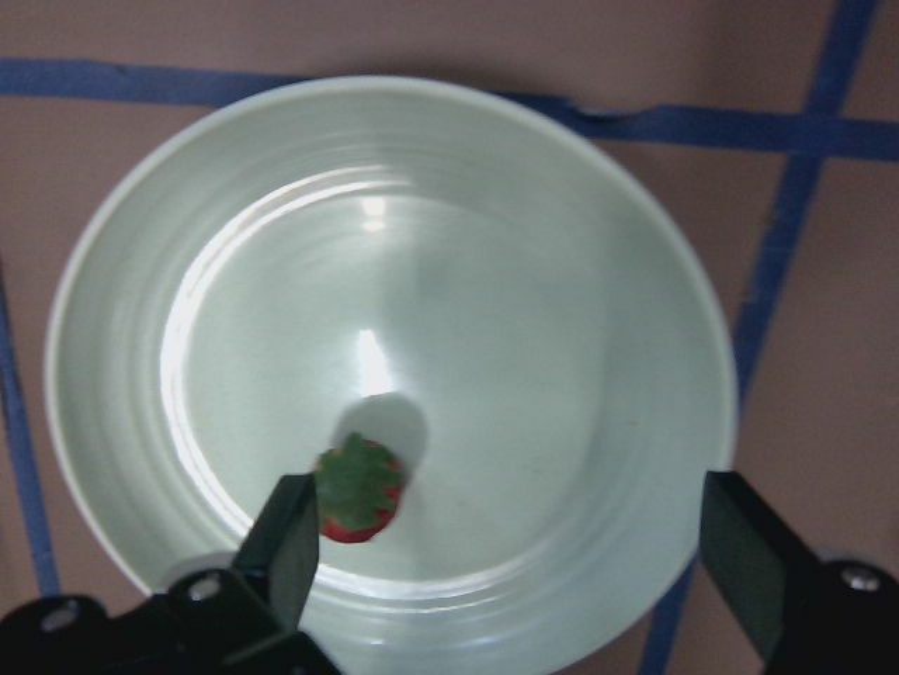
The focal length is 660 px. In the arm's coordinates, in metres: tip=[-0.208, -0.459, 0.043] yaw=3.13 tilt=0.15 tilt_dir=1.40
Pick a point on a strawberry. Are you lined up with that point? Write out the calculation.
Strawberry: pixel (360, 481)
Where the gripper would land: (504, 410)
Error right in the picture: about -0.045 m
Error up in the picture: about -0.021 m
Picture right, in the arm's axes = (cos(yaw), sin(yaw)) = (cos(3.13), sin(3.13)) = (-1.000, 0.012)
Picture up, in the arm's axes = (-sin(yaw), cos(yaw)) = (-0.012, -1.000)
Move = error right * picture right + error up * picture up = -0.045 * (-1.000, 0.012) + (-0.021) * (-0.012, -1.000) = (0.045, 0.020) m
New position = tip + move = (-0.208, -0.459) + (0.045, 0.020) = (-0.163, -0.439) m
Length of the move = sqrt(0.045^2 + 0.020^2) = 0.049 m
Lined up (within 0.02 m)? 0.049 >= 0.02, so no
